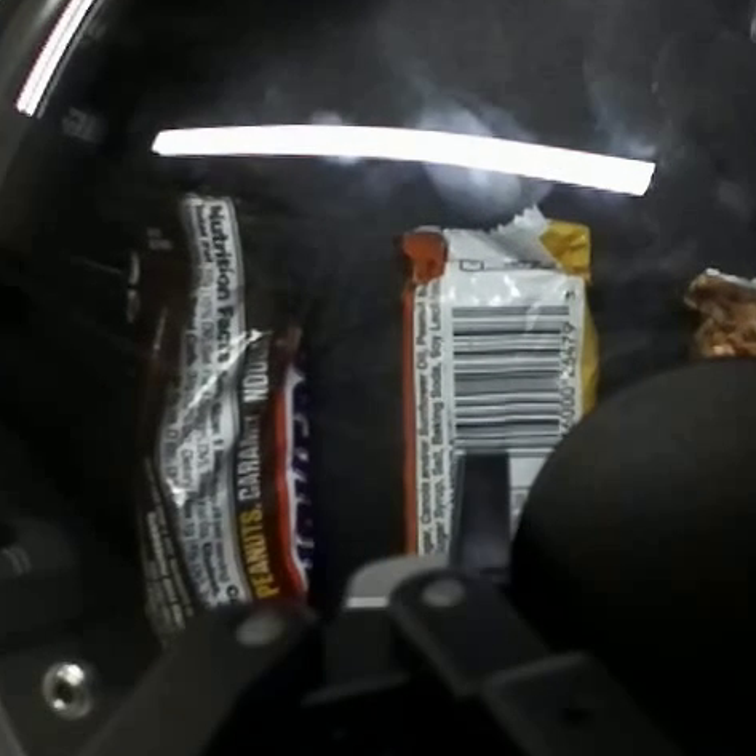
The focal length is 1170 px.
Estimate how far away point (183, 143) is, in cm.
25.2
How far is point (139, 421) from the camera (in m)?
0.24
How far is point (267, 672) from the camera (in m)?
0.11
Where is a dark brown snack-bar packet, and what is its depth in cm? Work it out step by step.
Position in the image: (226, 539)
Endpoints: (139, 417), (305, 409)
Apparent span = sqrt((305 - 139)**2 + (417 - 409)**2) = 166 px
Real span ~ 3.6 cm
Depth = focal length * real span / apparent span = 1170 * 3.6 / 166 = 25.4 cm
